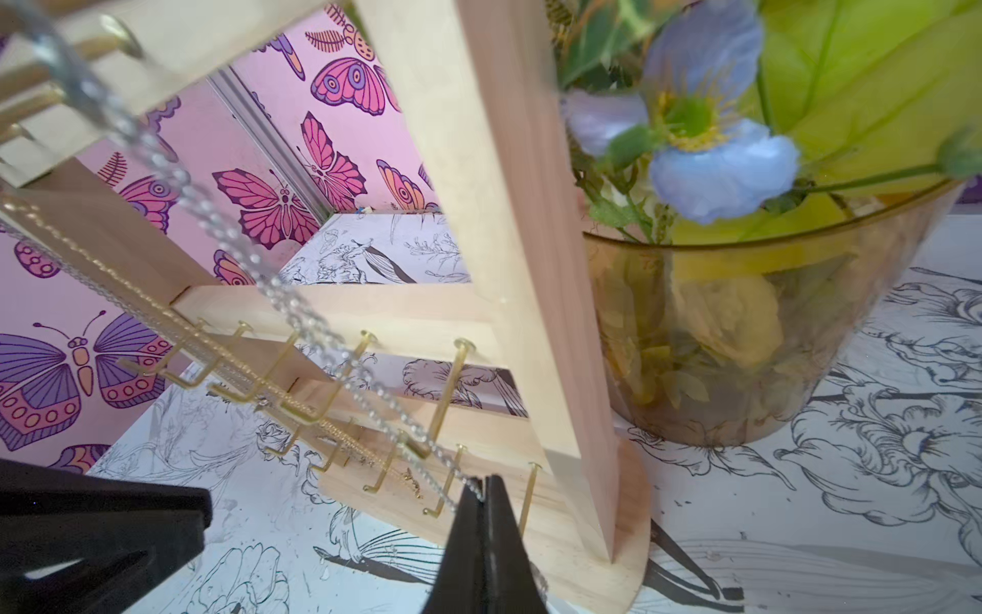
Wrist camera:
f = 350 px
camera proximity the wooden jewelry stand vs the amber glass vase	the wooden jewelry stand
